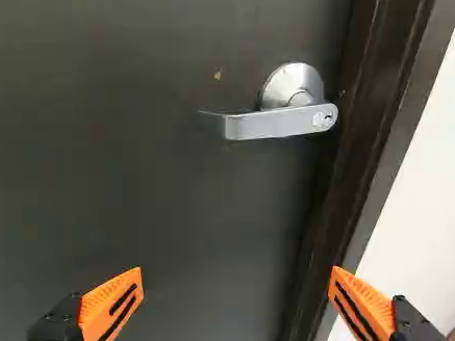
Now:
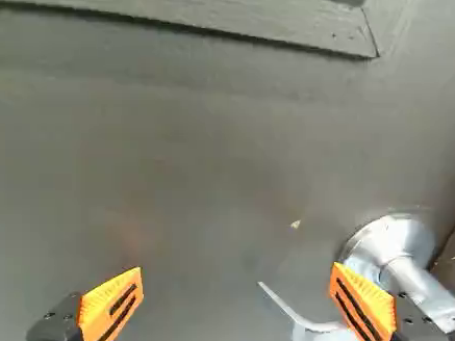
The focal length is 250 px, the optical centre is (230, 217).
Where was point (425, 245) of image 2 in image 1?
[316, 83]
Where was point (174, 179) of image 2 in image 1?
[117, 38]
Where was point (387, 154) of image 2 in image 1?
[270, 7]
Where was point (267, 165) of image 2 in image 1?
[183, 22]
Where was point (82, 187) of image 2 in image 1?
[51, 51]
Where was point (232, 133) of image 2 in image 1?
out of view
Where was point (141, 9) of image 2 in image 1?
out of view
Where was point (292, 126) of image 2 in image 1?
out of view
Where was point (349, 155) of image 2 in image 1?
[241, 9]
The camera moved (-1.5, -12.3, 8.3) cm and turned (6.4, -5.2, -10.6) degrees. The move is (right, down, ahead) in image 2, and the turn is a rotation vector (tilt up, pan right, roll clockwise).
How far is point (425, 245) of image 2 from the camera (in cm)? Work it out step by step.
In image 1: (316, 83)
Lens distortion: small
Without the rotation = (316, 83) rotated by (-6.4, 5.2, 10.6) degrees = (358, 132)
Shift in y = 132 - 245 = -113 px
Pixels from centre = 132 - 217 = -85 px
Depth = (focal length * move down - pixels from centre * move ahead) / shift = (250 * (-12.3) - (-85) * 8.3) / (-113) = (-3075 - (-705.5)) / (-113) = -2369.5 / (-113) = 21.0 cm
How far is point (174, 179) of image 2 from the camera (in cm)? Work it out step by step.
In image 1: (117, 38)
Lens distortion: small
Without the rotation = (117, 38) rotated by (-6.4, 5.2, 10.6) degrees = (179, 68)
Shift in y = 68 - 179 = -111 px
Pixels from centre = 68 - 217 = -149 px
Depth = (focal length * move down - pixels from centre * move ahead) / shift = (250 * (-12.3) - (-149) * 8.3) / (-111) = (-3075 - (-1236.7)) / (-111) = -1838.3 / (-111) = 16.6 cm
